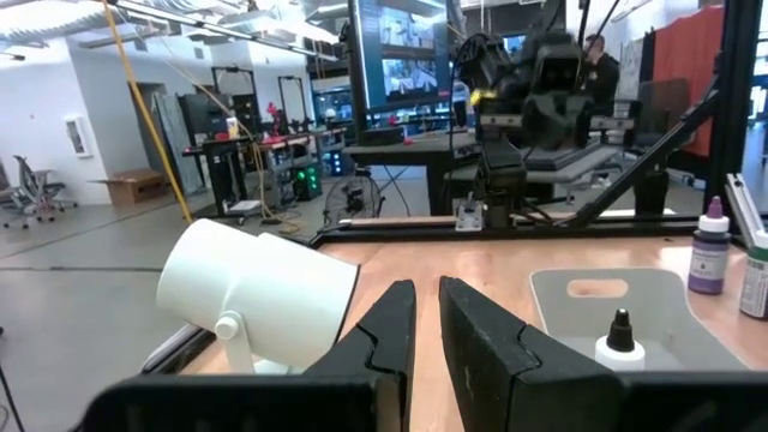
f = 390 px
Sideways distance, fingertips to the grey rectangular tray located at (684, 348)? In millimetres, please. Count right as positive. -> 263
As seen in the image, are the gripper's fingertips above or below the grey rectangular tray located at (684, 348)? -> above
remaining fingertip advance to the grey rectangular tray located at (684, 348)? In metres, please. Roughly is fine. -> 0.20
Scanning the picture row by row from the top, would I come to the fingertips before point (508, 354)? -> yes
